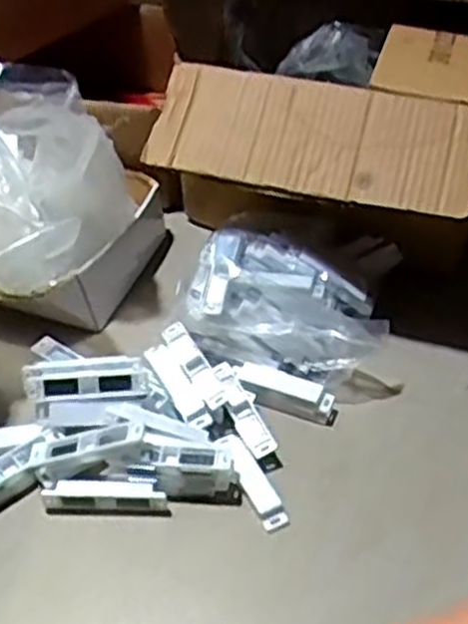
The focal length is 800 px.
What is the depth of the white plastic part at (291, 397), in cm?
67.9
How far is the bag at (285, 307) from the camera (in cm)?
72.5
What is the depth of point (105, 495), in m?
0.607
